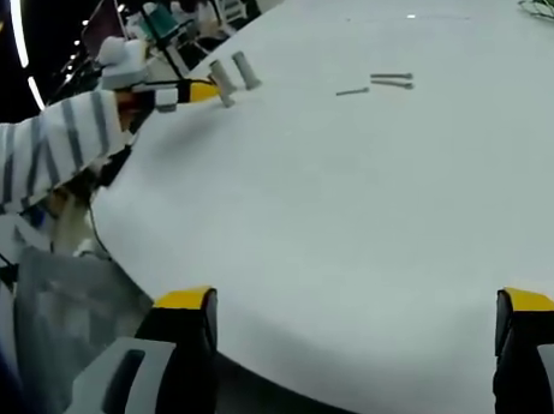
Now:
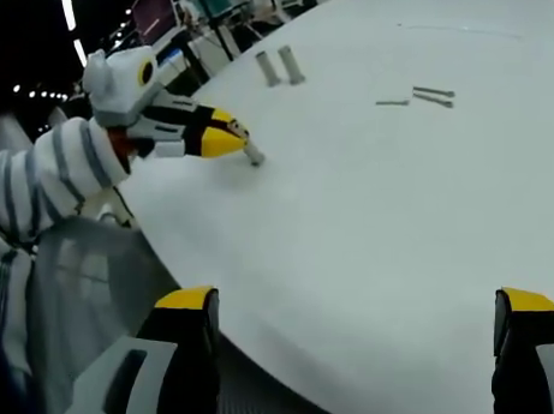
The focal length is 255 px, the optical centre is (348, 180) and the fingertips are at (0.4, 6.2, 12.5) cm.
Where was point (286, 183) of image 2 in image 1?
[257, 184]
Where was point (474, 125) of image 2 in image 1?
[436, 105]
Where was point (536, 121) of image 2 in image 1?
[497, 93]
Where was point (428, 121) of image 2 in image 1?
[390, 106]
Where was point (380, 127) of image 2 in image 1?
[343, 118]
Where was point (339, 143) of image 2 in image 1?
[305, 137]
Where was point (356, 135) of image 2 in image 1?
[321, 127]
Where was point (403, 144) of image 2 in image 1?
[369, 129]
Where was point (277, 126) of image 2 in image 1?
[239, 131]
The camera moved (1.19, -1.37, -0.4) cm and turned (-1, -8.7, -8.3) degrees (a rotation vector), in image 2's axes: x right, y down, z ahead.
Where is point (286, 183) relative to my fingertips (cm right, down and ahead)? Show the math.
Match in image 1: (257, 184)
Lens distortion: too large to triangulate
Depth by eye ≈ 25.0 cm
Right of the camera ≈ -6.2 cm
Down from the camera ≈ 0.2 cm
From the fingertips = (right, down, depth) - fingertips = (-6.2, 0.2, 25.0) - (0.4, 6.2, 12.5) = (-6.6, -6.0, 12.5) cm
Between the fingers? no
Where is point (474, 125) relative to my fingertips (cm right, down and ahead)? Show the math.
Match in image 1: (436, 105)
Lens distortion: too large to triangulate
Depth by eye ≈ 23.1 cm
Right of the camera ≈ 12.6 cm
Down from the camera ≈ -5.6 cm
From the fingertips = (right, down, depth) - fingertips = (12.6, -5.6, 23.1) - (0.4, 6.2, 12.5) = (12.2, -11.8, 10.6) cm
Between the fingers? no
